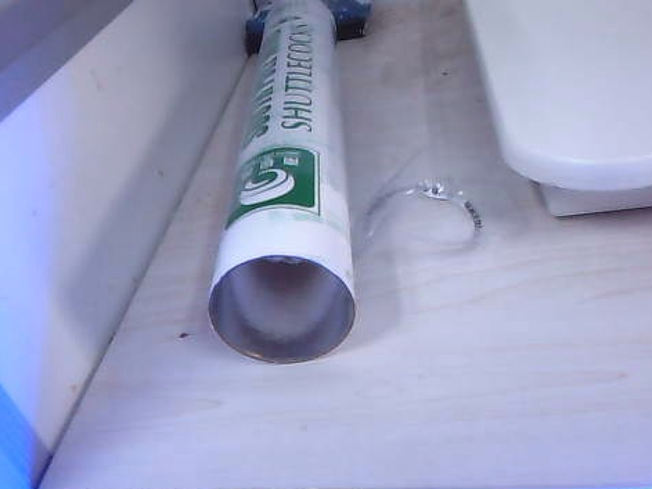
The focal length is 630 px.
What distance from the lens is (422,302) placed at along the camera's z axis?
1.060 feet

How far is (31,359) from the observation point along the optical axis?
279 mm

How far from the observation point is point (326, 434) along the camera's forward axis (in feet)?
0.881

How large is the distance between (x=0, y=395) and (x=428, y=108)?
1.202 ft

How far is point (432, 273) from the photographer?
340mm

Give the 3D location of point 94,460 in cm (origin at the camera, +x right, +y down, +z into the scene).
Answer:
(-10.4, 9.7, 28.0)

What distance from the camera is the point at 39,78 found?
31.3 cm

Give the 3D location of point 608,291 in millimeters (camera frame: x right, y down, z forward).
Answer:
(136, 23, 306)

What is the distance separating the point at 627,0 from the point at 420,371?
1.002ft

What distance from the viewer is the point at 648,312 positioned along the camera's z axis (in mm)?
290

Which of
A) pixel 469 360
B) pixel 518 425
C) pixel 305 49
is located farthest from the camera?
pixel 305 49

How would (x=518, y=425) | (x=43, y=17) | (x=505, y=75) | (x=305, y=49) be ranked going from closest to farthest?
1. (x=518, y=425)
2. (x=43, y=17)
3. (x=505, y=75)
4. (x=305, y=49)

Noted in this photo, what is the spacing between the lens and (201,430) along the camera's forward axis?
28.2 centimetres

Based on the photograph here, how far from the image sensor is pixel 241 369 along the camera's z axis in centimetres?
30.8

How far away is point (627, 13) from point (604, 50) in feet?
0.190

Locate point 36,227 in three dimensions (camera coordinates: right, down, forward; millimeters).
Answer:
(-135, -8, 294)

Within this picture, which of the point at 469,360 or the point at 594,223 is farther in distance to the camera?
the point at 594,223

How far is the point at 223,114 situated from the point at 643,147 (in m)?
0.364

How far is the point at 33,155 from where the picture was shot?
0.298 metres

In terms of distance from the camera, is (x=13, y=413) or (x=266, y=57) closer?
(x=13, y=413)

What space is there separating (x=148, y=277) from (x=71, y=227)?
0.073 metres

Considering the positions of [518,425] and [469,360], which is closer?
[518,425]

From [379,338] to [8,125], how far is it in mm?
198
